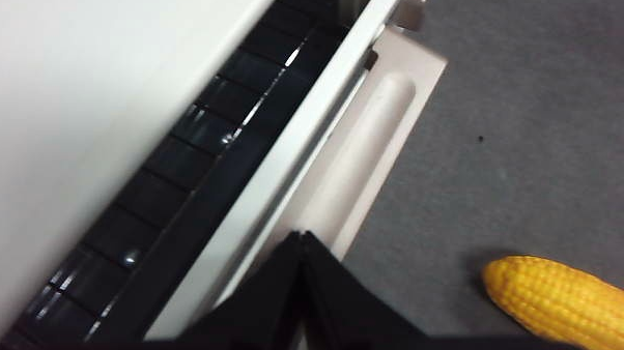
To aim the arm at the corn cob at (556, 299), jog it 13.7 centimetres to the right and 9.3 centimetres down.
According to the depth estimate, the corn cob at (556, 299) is 25.5 centimetres from the camera.
